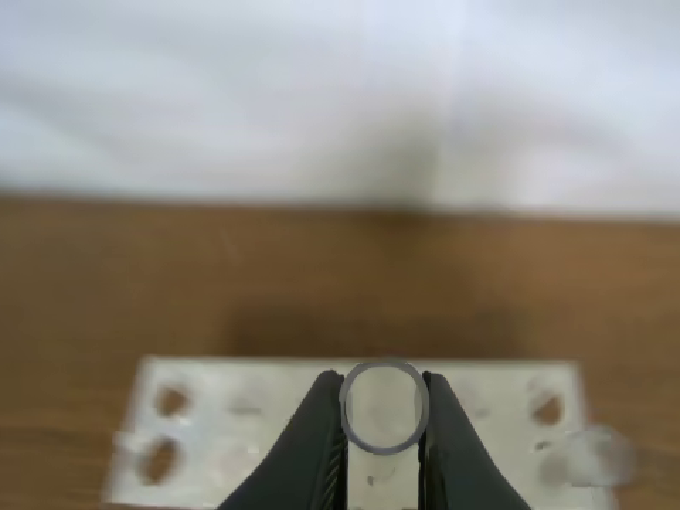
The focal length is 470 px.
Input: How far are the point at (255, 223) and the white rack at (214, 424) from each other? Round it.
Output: ~0.19 m
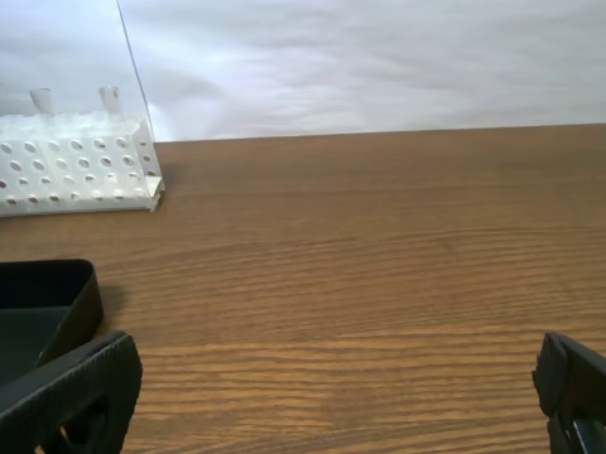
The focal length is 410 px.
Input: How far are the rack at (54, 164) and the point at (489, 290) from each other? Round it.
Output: ~0.43 m
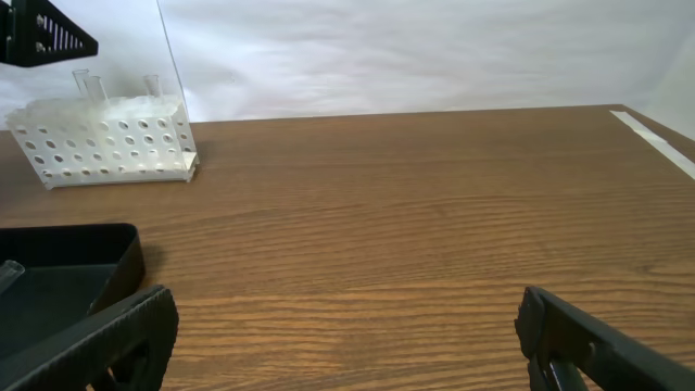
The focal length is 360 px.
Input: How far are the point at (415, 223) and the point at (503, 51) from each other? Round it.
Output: ~0.37 m
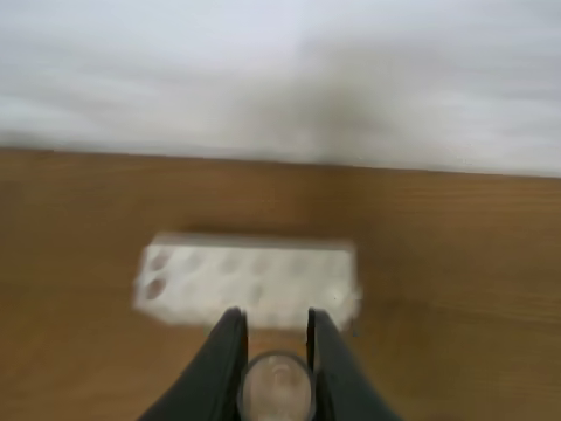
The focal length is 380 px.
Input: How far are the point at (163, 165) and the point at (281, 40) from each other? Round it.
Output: ~0.23 m
